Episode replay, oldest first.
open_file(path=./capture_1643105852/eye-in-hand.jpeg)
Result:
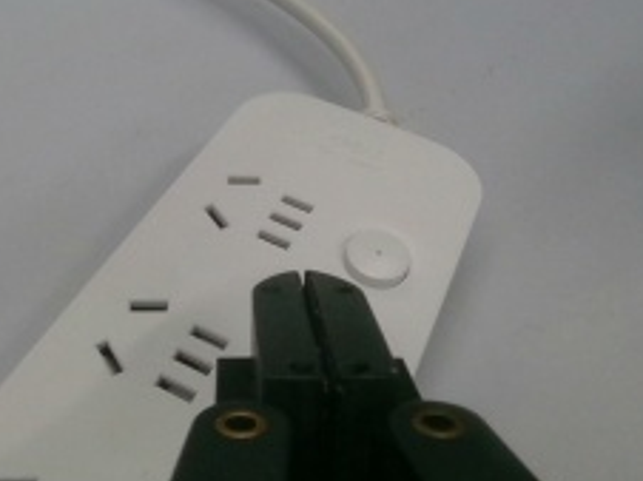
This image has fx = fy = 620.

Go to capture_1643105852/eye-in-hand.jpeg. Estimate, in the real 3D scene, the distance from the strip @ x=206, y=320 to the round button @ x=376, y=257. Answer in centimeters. Around 4.0 cm
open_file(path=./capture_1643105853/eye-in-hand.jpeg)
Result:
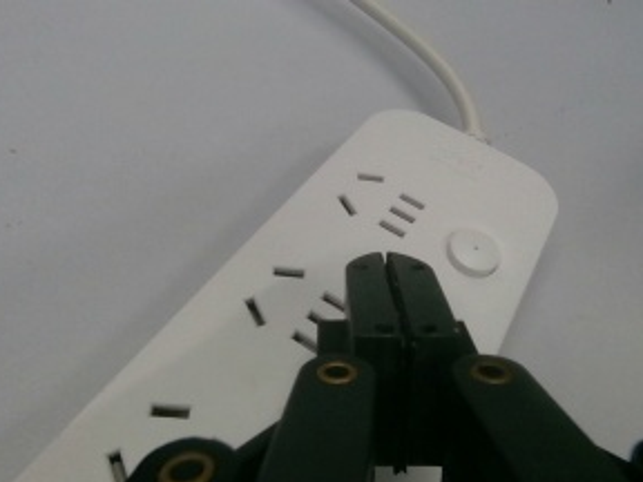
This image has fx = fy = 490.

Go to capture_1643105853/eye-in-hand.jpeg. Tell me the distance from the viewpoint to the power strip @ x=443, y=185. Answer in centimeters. Around 14.3 cm
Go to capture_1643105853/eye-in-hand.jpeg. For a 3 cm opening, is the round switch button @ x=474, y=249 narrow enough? Yes
